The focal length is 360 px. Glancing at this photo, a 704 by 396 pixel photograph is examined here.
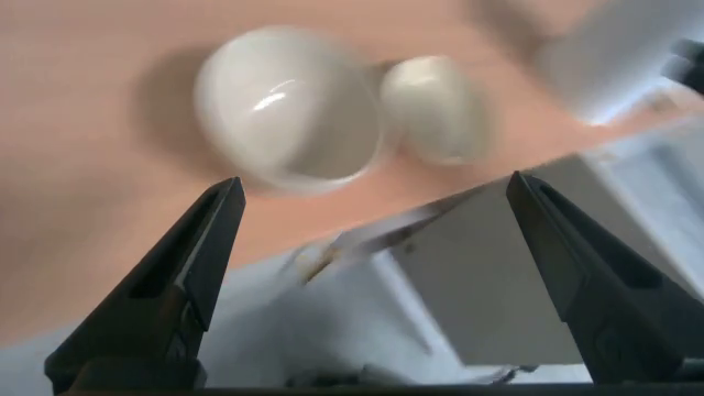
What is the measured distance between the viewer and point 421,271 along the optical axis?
0.961 meters

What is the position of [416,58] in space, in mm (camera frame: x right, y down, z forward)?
(78, -168, 419)

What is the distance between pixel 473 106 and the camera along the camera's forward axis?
0.447 m

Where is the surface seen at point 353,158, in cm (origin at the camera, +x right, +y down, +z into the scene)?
(0.3, -3.6, 30.0)

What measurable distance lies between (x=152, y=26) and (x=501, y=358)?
3.129ft

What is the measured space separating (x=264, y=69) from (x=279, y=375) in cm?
86.3

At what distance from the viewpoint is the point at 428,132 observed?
39.5 cm

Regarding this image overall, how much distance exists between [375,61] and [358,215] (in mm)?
203

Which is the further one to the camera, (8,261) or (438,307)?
(438,307)

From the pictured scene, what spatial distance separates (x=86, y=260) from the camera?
0.711 ft

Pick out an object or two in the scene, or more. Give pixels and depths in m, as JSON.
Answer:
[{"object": "deep bowl", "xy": [288, 107], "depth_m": 0.330}, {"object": "shallow bowl", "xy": [437, 94], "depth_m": 0.432}]

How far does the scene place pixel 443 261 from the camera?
885 mm

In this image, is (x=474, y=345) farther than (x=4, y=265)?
Yes

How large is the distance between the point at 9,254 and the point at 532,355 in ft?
2.987

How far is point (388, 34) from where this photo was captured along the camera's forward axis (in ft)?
1.468

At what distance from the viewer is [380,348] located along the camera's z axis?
1068mm

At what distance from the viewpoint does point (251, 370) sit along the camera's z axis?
0.915m

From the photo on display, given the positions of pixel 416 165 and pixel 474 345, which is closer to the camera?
pixel 416 165
